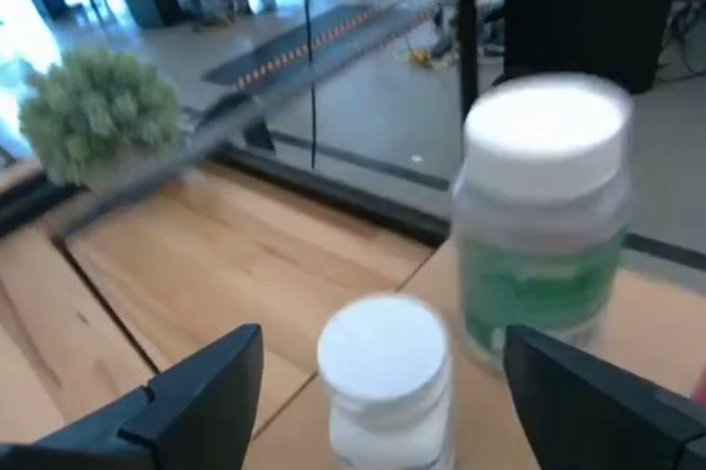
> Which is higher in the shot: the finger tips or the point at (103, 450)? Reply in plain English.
The finger tips are higher in the shot.
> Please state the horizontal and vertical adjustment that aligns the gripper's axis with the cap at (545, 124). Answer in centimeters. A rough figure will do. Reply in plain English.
To line the gripper up with the cap at (545, 124) in its own frame, it should move 5 cm right and 4 cm up.
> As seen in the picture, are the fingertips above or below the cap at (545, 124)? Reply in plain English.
In the picture, the fingertips are below the cap at (545, 124).
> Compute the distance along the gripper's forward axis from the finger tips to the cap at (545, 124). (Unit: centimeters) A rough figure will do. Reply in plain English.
Along where the gripper points, the separation between its tips and the cap at (545, 124) is 6 cm.
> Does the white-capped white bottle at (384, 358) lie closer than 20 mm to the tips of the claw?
no
